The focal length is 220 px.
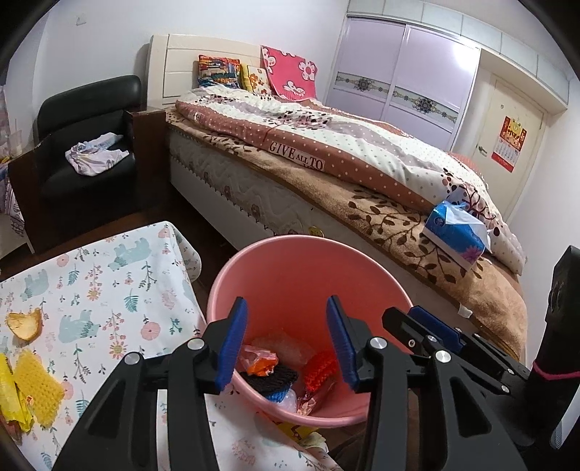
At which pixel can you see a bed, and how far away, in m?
(326, 174), 0.539 m

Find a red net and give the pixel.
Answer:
(319, 369)

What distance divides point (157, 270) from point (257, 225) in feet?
1.57

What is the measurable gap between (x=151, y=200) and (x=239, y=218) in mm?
691

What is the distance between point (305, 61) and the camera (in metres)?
1.85

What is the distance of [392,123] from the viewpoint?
7.087 ft

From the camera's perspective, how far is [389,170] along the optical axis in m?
0.46

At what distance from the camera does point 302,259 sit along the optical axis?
0.29 meters

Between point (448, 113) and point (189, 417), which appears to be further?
point (448, 113)

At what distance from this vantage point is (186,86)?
1229mm

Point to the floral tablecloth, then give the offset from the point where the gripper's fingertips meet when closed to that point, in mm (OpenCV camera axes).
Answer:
(108, 290), offset (-213, 18, 68)

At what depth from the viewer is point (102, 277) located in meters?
0.21

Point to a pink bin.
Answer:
(253, 261)

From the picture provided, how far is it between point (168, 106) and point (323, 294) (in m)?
1.70

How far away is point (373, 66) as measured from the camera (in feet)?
6.38

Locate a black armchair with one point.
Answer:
(86,145)

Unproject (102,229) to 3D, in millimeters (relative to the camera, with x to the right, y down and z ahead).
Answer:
(-1000, -90, 886)

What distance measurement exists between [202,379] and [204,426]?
2.0 centimetres

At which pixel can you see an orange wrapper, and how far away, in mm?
[261, 362], 303 mm

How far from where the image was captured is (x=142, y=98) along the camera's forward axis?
3.433 ft

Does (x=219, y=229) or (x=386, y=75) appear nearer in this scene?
(x=219, y=229)

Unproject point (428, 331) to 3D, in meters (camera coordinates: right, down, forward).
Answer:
(0.093, 0.057, 0.119)

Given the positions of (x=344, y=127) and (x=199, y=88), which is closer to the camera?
(x=344, y=127)
